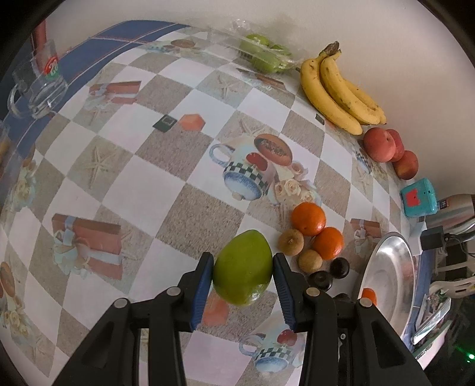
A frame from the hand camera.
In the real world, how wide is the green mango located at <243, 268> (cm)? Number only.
4.8

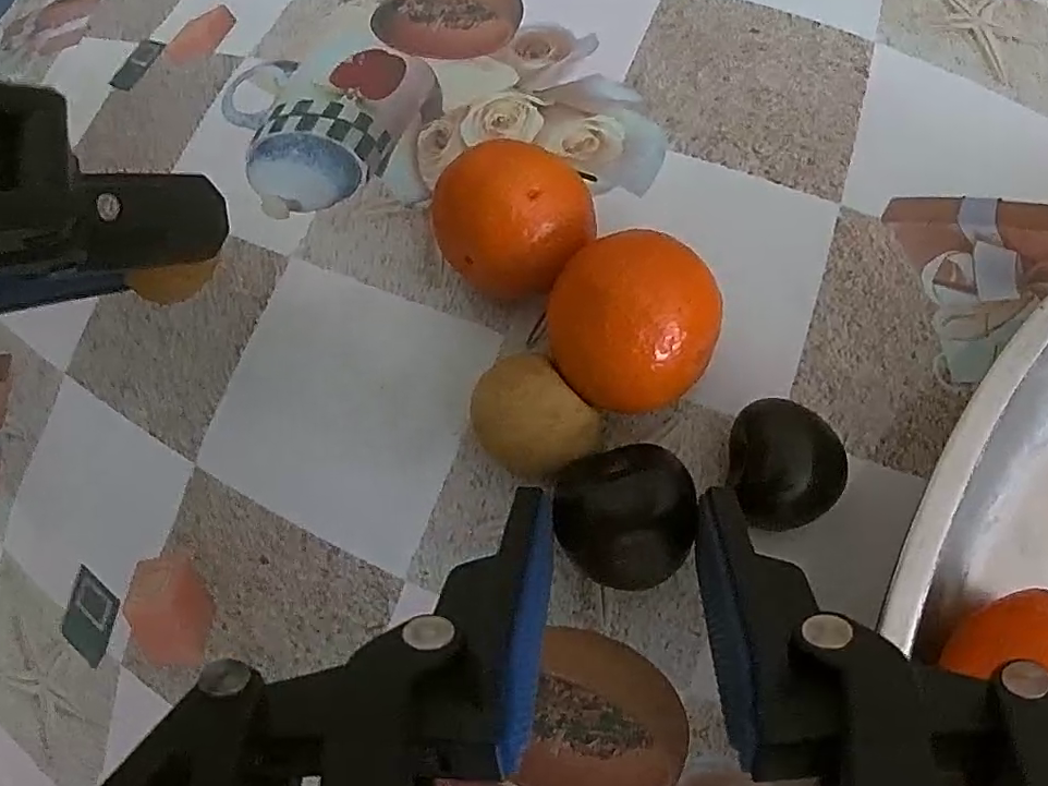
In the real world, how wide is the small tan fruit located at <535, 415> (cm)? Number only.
2.5

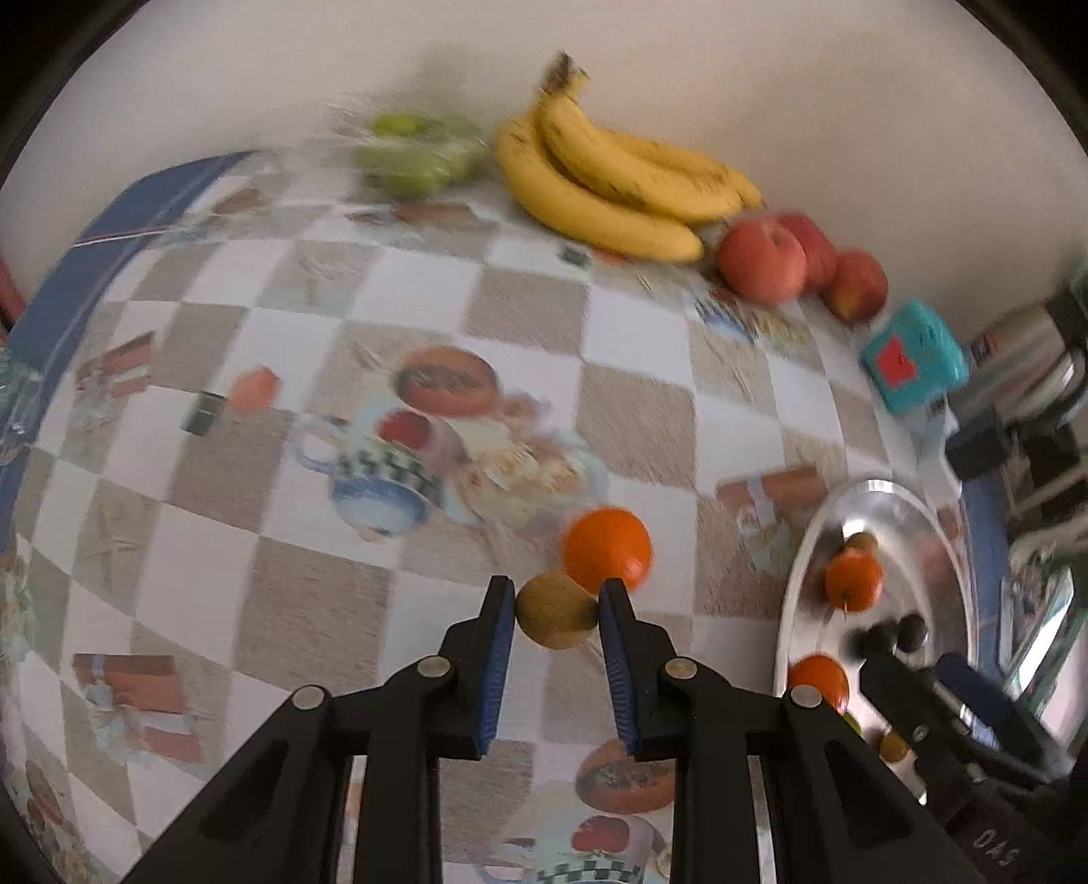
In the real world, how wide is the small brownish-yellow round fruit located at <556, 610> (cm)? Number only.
2.5

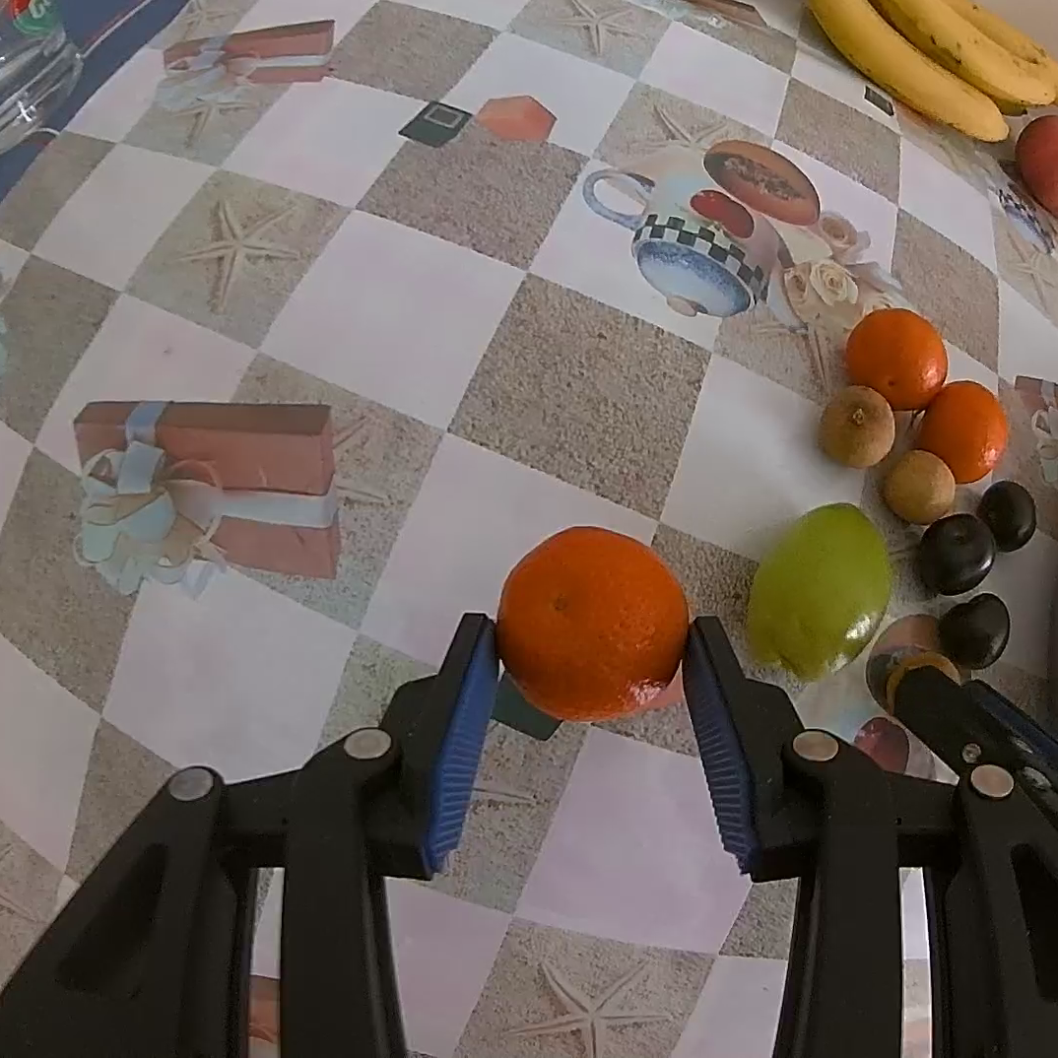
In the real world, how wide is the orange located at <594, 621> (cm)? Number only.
3.7

